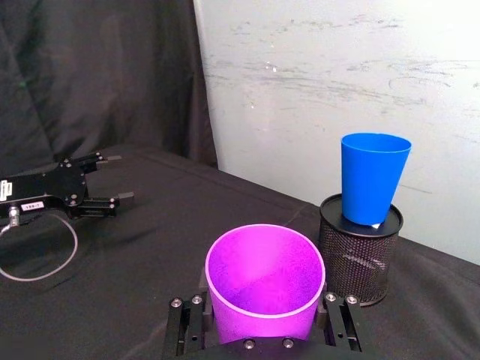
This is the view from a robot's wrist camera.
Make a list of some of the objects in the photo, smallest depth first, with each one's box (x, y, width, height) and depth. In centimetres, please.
- blue cup: [341, 133, 70, 93], 26.4 cm
- black mesh pen holder: [319, 194, 84, 112], 29.7 cm

